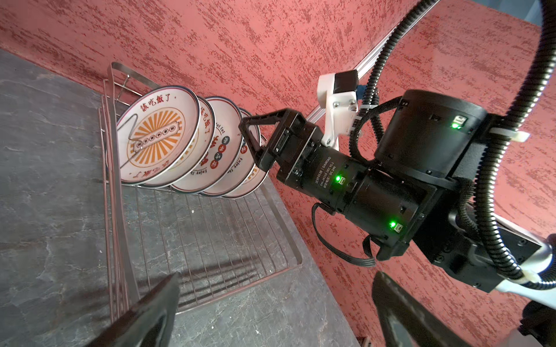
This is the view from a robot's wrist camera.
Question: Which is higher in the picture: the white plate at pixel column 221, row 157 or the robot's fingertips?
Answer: The white plate at pixel column 221, row 157 is higher in the picture.

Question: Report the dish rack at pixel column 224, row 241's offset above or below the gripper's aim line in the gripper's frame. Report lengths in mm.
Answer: For the arm to point straight at the dish rack at pixel column 224, row 241, its up/down shift in gripper coordinates is 235 millimetres down.

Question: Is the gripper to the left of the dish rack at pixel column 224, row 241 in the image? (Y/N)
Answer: N

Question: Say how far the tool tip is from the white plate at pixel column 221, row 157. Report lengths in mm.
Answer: The fingertips are 296 millimetres from the white plate at pixel column 221, row 157.

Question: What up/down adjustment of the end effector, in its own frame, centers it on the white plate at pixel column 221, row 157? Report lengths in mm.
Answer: For the arm to point straight at the white plate at pixel column 221, row 157, its up/down shift in gripper coordinates is 52 millimetres down.

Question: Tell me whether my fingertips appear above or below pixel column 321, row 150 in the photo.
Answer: The fingertips appear below pixel column 321, row 150 in the photo.

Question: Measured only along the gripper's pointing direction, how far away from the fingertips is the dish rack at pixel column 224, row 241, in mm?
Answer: The dish rack at pixel column 224, row 241 is 258 millimetres ahead.

